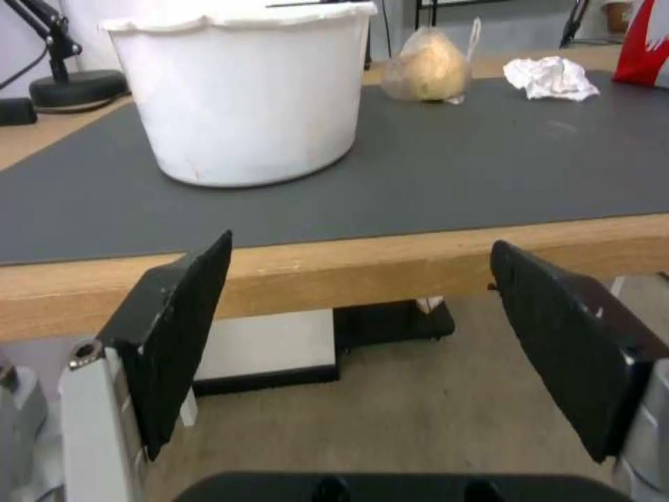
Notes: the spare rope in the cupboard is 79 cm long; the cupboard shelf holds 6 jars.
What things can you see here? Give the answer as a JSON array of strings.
["white tub", "table", "dark grey mat", "clear plastic bag with something yellowish inside", "crumpled white tissue", "red and white object", "black lamp base", "gripper fingers"]

What distance is the bowl near <240, 90> from the camera at?
8.0 in

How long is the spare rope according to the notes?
79 cm

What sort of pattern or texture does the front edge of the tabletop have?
Light wood grain

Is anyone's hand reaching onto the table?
No, there is no hand in view.

Can you tell if the surface at <563, 453> is more than 90 in away from the camera?
no

what depth is the surface at <293, 102> at
8.6 in

